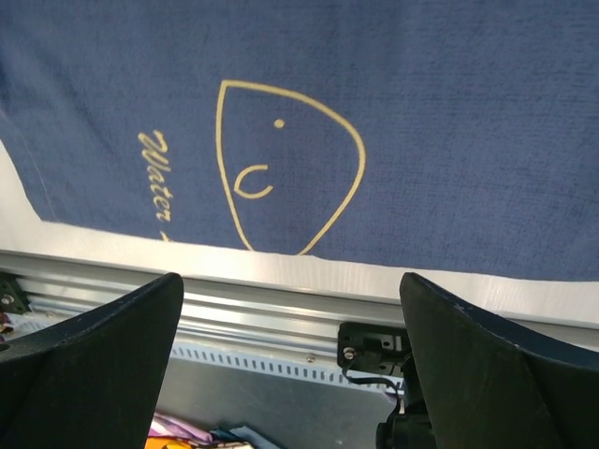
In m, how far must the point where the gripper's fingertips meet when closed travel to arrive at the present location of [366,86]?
0.148

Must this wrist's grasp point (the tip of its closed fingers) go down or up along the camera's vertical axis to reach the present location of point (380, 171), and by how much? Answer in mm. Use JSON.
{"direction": "up", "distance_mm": 61}

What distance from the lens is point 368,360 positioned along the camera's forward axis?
0.400 meters

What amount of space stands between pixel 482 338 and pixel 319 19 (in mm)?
204

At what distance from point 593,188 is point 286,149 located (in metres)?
0.212

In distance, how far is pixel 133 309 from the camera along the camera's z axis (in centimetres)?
10.3

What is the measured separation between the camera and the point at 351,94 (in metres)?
0.240

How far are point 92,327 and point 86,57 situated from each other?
9.89 inches

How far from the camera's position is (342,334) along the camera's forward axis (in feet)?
1.260

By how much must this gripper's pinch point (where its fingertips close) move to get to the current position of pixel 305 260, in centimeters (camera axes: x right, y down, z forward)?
(0.9, 1.0, 19.3)

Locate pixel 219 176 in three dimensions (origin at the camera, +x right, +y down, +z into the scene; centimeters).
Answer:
(-6.5, -4.2, 30.0)

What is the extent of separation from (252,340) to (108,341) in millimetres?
353

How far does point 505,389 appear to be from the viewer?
0.247ft

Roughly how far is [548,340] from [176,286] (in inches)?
4.69

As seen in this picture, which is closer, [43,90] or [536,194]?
[536,194]

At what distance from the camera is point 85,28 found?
25.0 cm

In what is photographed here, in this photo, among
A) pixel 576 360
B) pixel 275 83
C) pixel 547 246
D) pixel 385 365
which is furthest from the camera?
pixel 385 365

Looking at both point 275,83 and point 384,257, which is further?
point 384,257

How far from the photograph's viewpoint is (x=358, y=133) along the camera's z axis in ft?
0.834

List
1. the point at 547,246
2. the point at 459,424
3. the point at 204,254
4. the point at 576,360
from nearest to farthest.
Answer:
the point at 576,360 < the point at 459,424 < the point at 547,246 < the point at 204,254

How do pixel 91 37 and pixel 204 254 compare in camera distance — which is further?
pixel 204 254

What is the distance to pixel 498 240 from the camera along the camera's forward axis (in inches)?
11.15

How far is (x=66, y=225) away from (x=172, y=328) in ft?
1.028

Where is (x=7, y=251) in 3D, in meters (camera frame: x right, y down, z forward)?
(-0.346, 0.028, 0.428)

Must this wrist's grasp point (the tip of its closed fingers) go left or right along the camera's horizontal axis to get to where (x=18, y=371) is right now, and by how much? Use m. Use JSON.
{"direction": "left", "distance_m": 0.043}

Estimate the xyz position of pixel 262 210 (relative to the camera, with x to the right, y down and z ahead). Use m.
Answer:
(-0.031, -0.015, 0.310)

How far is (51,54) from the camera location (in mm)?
267
